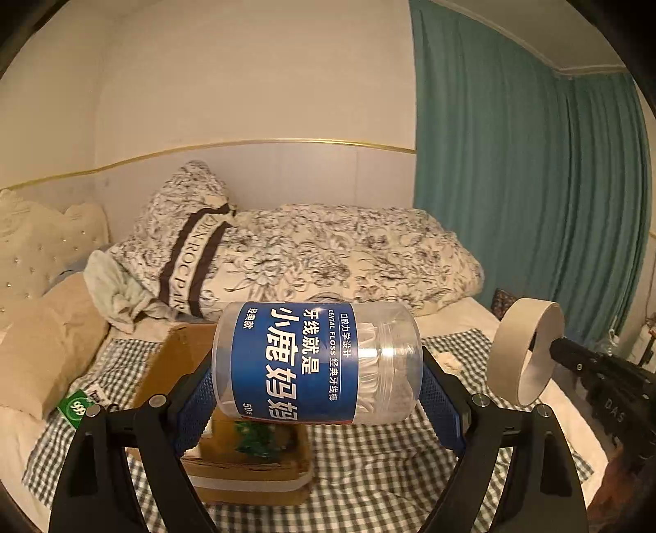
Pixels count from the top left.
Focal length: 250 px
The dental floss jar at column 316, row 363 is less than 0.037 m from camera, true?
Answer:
no
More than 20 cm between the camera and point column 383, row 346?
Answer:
no
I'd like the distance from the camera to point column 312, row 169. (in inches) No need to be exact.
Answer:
I'd estimate 49 in.
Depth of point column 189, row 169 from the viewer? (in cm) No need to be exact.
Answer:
The depth is 92 cm.
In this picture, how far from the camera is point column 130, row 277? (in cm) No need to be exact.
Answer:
About 64 cm.
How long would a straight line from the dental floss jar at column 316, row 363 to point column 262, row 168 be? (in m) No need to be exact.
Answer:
About 1.32 m apart.
